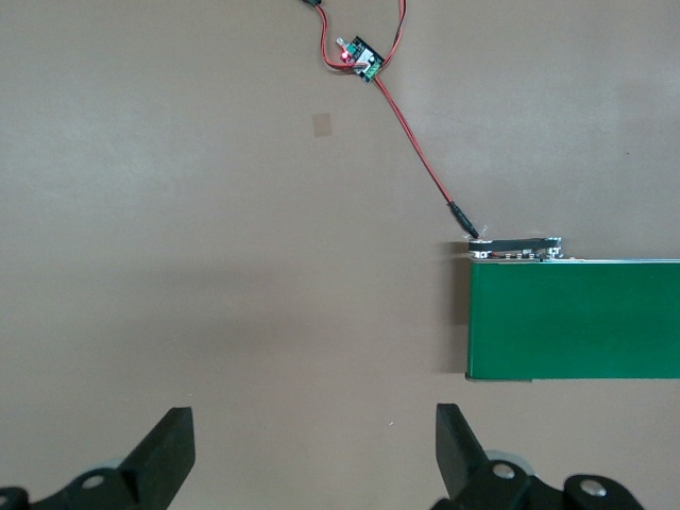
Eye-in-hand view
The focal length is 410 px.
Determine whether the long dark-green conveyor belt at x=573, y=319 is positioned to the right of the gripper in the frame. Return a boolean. true
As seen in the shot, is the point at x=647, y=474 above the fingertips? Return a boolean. false
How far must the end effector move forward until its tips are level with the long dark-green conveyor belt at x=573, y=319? 33.5 centimetres
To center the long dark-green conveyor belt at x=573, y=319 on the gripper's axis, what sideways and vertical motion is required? right 29.1 centimetres; down 4.0 centimetres
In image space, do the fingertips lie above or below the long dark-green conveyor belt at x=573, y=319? below
